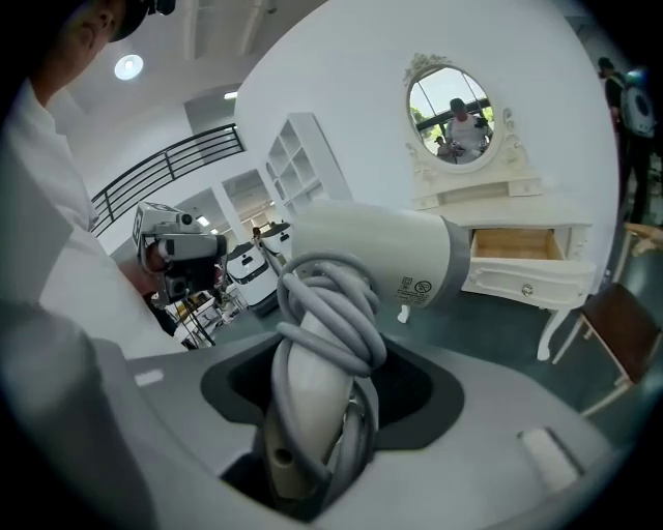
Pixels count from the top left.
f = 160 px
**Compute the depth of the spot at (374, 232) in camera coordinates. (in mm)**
approximately 91 millimeters

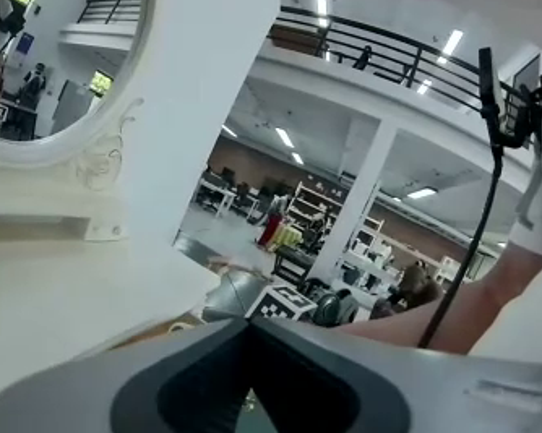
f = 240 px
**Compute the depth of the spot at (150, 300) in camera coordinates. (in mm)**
approximately 513 millimeters

